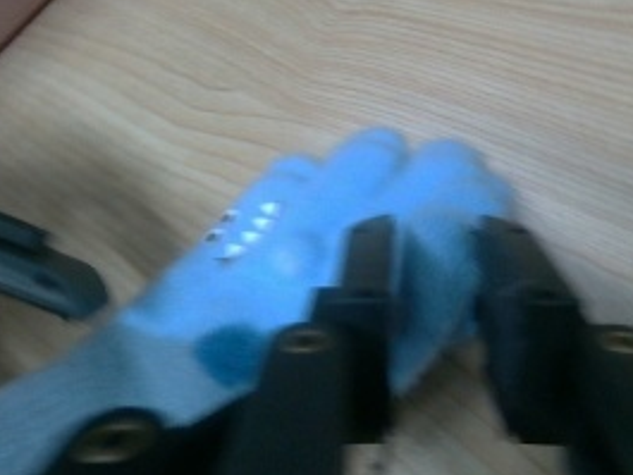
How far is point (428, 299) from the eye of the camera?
0.303 feet

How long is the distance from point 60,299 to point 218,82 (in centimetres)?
10.9

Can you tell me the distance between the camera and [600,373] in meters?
0.061

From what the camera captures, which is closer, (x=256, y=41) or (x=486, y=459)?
(x=486, y=459)

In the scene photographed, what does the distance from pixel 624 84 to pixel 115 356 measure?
150 mm

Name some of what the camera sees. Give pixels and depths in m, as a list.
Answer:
- glove (273, 263): 0.122 m

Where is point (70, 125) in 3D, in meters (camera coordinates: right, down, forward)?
(-0.101, -0.047, 0.230)

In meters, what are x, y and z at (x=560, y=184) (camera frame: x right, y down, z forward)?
(0.066, -0.014, 0.133)

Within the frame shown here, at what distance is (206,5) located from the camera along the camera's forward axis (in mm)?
232

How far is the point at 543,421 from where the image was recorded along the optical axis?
7.4 centimetres

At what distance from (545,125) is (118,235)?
146 millimetres

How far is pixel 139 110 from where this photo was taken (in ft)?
0.712

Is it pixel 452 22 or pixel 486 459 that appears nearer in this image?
pixel 486 459

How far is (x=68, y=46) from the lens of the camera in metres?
0.259

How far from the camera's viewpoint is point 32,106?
248 millimetres

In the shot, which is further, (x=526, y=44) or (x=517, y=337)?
(x=526, y=44)

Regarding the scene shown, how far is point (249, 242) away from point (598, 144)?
0.097 meters

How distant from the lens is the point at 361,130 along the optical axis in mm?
167
